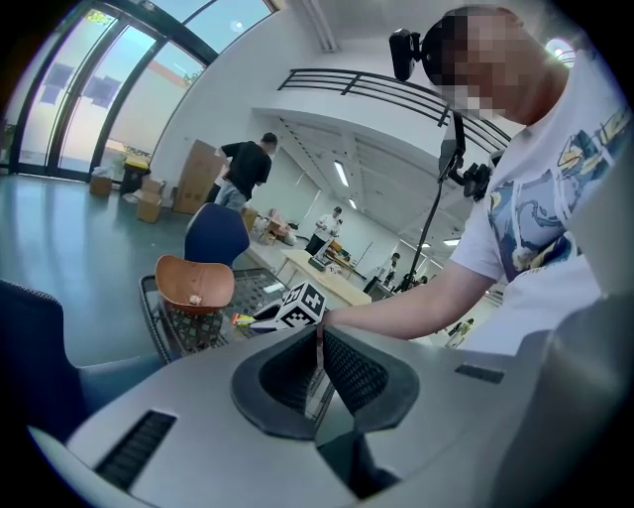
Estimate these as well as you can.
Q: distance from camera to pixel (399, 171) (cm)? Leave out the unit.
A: 242.3
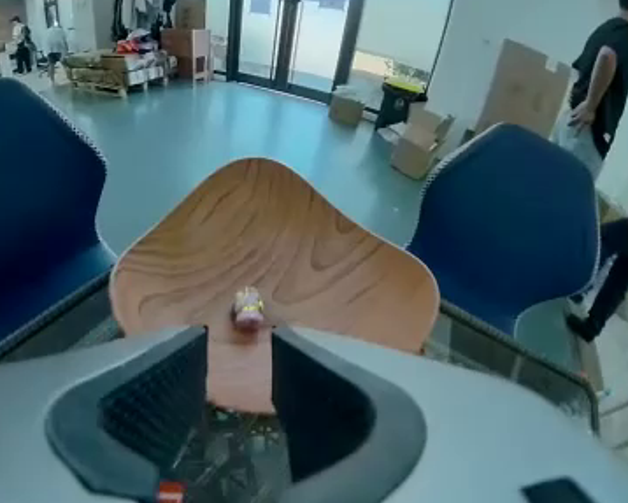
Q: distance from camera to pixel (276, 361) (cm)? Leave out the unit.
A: 10.4
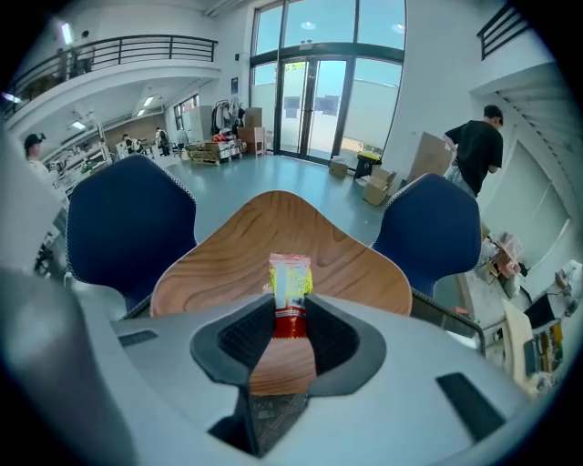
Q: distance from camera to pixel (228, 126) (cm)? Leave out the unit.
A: 300.2
